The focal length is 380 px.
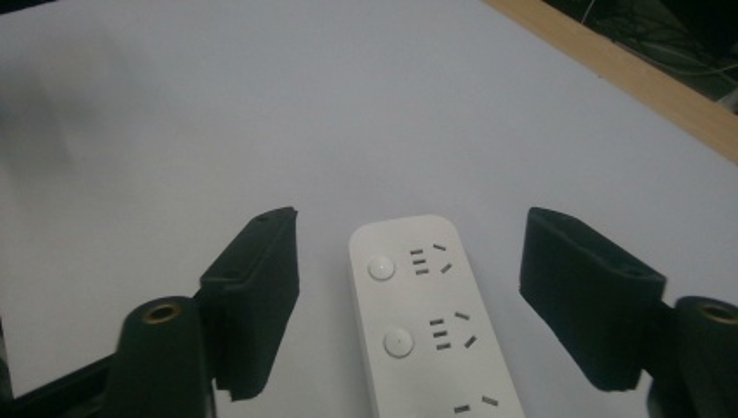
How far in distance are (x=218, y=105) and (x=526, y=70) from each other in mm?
296

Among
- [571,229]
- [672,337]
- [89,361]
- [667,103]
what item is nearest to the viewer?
[672,337]

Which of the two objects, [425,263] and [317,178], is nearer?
[425,263]

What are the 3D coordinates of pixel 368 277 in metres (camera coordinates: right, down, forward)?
(0.000, 0.039, 0.212)

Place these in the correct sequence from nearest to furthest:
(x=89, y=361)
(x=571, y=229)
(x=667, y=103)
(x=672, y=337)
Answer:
(x=672, y=337) < (x=571, y=229) < (x=89, y=361) < (x=667, y=103)

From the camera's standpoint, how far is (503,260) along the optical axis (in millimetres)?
257

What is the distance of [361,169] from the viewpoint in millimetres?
296

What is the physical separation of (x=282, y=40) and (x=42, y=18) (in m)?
0.248

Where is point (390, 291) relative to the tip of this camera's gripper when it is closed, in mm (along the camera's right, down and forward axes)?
(3, 39, 95)

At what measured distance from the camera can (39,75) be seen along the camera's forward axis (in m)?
0.339

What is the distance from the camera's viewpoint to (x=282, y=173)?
29.0 cm

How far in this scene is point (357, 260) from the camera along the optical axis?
0.218 m

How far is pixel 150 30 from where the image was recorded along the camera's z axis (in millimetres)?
385

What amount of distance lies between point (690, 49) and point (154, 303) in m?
2.059

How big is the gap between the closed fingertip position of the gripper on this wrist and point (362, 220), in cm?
15.8

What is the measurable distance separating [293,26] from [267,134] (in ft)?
0.521

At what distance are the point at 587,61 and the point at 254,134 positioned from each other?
342 mm

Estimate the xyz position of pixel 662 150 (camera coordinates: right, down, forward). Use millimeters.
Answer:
(253, -50, 323)

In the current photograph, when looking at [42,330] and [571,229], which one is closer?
[571,229]

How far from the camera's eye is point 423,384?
182 mm

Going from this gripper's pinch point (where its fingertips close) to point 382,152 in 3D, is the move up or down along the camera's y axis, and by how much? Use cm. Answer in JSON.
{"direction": "up", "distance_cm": 5.2}

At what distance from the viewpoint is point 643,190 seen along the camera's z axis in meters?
0.297

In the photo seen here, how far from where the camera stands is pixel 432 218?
23.4cm

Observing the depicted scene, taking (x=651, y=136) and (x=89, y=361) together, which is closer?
(x=89, y=361)

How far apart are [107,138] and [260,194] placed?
140mm

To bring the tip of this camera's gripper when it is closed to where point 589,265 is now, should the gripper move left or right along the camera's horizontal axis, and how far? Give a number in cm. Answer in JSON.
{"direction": "right", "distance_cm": 3.6}

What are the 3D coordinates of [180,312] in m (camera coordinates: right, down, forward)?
(-0.033, 0.018, 0.065)
